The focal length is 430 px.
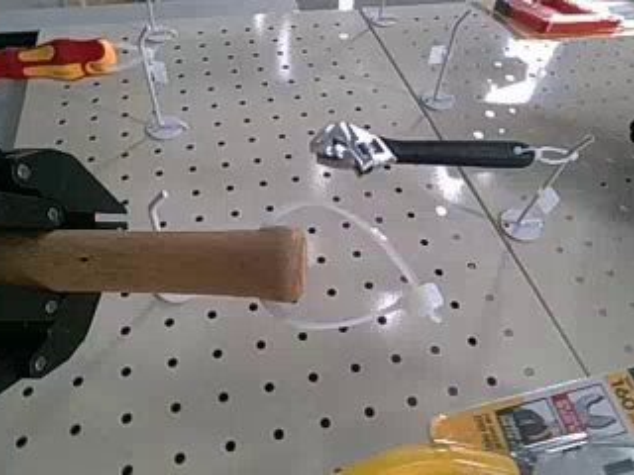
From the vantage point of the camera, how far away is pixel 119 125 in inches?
15.72

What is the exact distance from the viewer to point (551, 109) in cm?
47.5

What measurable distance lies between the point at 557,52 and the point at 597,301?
367mm

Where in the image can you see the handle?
(137, 262)

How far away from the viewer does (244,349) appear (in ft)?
0.927

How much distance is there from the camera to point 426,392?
278 millimetres

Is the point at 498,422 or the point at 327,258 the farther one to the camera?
the point at 327,258

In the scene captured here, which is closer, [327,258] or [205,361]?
[205,361]

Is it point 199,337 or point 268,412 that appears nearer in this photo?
point 268,412

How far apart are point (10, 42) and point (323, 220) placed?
46.4 cm

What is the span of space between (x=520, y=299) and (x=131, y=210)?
1.020ft

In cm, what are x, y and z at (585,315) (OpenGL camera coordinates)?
(20.0, -5.9, -32.5)

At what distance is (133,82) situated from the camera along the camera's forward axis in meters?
0.441

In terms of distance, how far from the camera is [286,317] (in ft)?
0.981

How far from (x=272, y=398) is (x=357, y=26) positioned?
1.543 ft

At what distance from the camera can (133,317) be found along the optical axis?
288 millimetres

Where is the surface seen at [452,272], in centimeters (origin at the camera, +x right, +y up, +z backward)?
(10.5, -2.7, -33.6)

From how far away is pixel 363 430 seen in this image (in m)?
0.260
